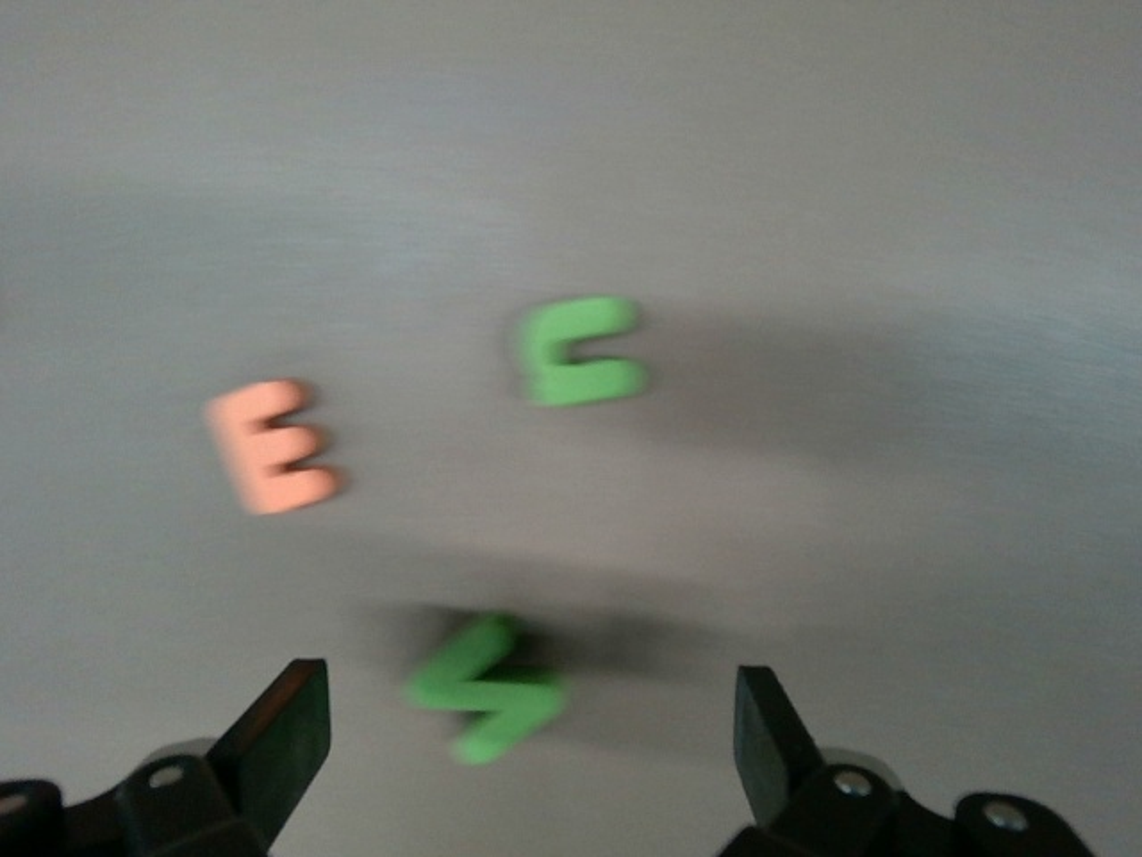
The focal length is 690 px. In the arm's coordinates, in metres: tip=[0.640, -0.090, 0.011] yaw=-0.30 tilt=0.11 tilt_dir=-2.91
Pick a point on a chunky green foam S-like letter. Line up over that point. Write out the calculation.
Chunky green foam S-like letter: pixel (482, 690)
Going straight down, the gripper lands at: (539, 678)
Offset right in the picture ≈ -0.014 m
Offset up in the picture ≈ -0.002 m
Picture right, in the arm's axes = (cos(yaw), sin(yaw)) = (cos(-0.30), sin(-0.30)) = (0.955, -0.296)
Picture up, in the arm's axes = (-sin(yaw), cos(yaw)) = (0.296, 0.955)
Move = offset right · picture right + offset up · picture up = -0.014 · (0.955, -0.296) + (-0.002) · (0.296, 0.955) = (-0.014, 0.002) m
Goal = tip + move = (0.640, -0.090) + (-0.014, 0.002) = (0.626, -0.088) m
Length of the move = √((-0.014)² + 0.002²) = 0.014 m
Lined up to begin with (within 0.02 m)? 0.014 < 0.02, so yes
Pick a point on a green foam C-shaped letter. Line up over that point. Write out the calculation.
Green foam C-shaped letter: pixel (580, 381)
Going straight down, the gripper lands at: (539, 678)
Offset right in the picture ≈ 0.011 m
Offset up in the picture ≈ 0.075 m
Picture right, in the arm's axes = (cos(yaw), sin(yaw)) = (cos(-0.30), sin(-0.30)) = (0.955, -0.296)
Picture up, in the arm's axes = (-sin(yaw), cos(yaw)) = (0.296, 0.955)
Move = offset right · picture right + offset up · picture up = 0.011 · (0.955, -0.296) + 0.075 · (0.296, 0.955) = (0.033, 0.068) m
Goal = tip + move = (0.640, -0.090) + (0.033, 0.068) = (0.673, -0.022) m
Length of the move = √(0.033² + 0.068²) = 0.076 m
Lined up to begin with (within 0.02 m)? 0.076 ≥ 0.02, so no
